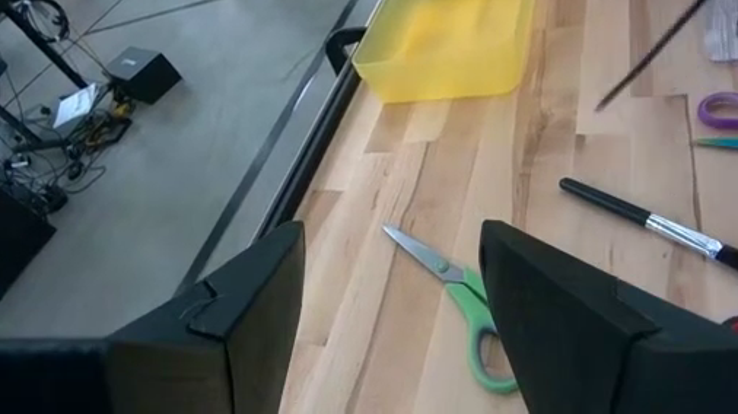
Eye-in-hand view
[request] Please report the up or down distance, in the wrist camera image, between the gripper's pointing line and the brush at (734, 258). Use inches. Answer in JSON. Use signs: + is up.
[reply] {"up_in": -4.3}
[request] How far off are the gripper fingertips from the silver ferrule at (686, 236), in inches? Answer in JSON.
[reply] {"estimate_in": 12.1}
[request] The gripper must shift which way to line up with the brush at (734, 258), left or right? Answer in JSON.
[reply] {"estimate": "right"}
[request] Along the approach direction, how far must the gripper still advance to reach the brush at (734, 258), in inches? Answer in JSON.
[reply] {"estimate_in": 6.5}
